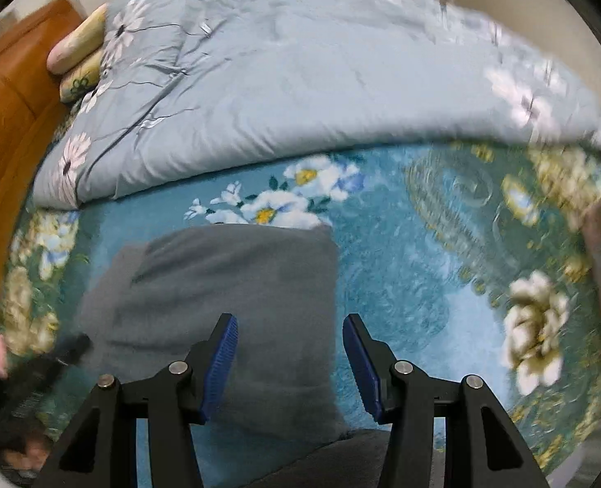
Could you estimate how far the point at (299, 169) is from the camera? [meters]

0.33m

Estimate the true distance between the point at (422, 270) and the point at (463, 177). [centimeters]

16cm

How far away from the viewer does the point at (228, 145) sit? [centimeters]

31cm

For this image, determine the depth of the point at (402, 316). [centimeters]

24cm

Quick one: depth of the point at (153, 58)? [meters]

0.41m

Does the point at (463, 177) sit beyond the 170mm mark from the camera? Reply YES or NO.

YES

